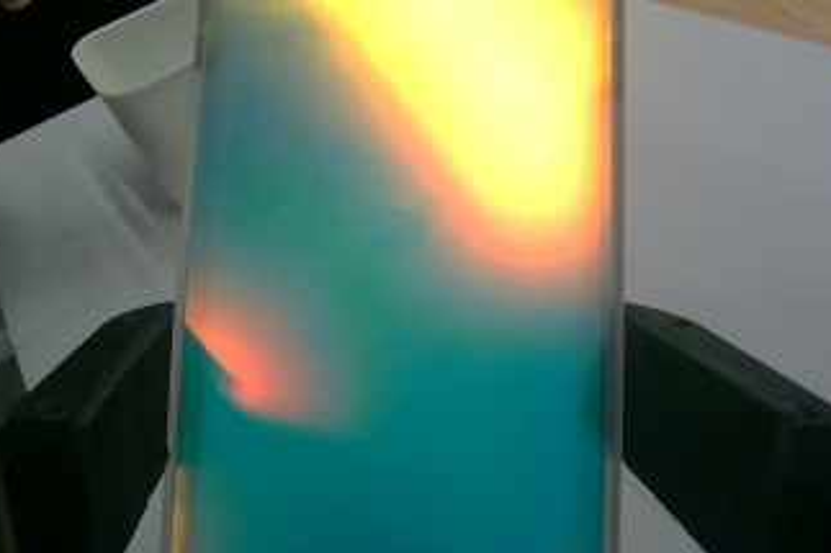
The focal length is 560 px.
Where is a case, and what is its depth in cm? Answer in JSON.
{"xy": [400, 320], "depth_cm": 8.1}
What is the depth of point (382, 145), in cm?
8.3
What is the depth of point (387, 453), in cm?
8.0
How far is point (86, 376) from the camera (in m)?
0.068
